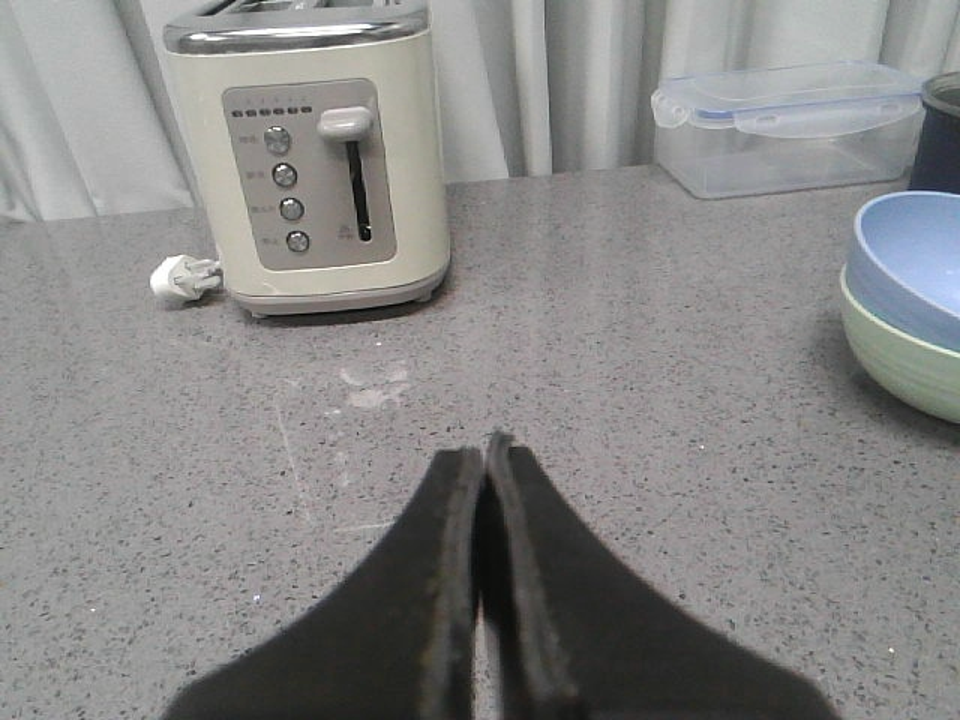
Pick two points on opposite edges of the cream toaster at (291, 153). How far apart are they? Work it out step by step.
Actual size ≈ 14.4 cm
Endpoints: (192, 163), (438, 140)
Size in pixels = √((438 - 192)² + (163 - 140)²) = 247 px
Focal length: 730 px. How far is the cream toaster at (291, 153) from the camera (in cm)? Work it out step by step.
Depth = focal length · actual size / size in pixels = 730 · 14.4 / 247 = 42.6 cm
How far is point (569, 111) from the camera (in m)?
0.710
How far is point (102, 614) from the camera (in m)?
0.295
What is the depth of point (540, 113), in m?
0.687
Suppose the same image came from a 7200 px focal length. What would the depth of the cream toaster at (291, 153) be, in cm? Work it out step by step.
Depth = focal length · actual size / size in pixels = 7200 · 14.4 / 247 = 419.8 cm
